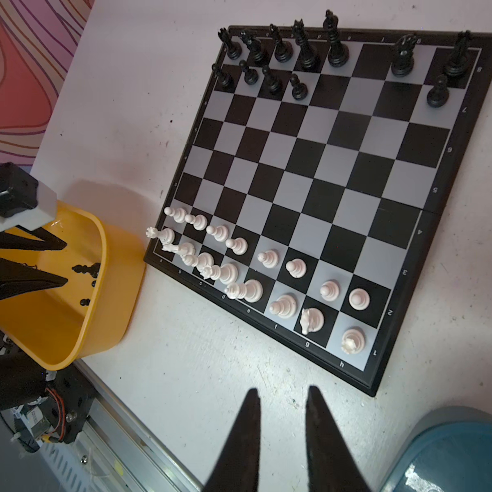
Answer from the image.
wrist image vertical delta from the gripper's centerline to the board at (326, 170) (cm): 3 up
sideways offset of the board at (326, 170) from fingertips (cm): 5 right
remaining stroke from the gripper tips to the board at (326, 170) (cm): 19
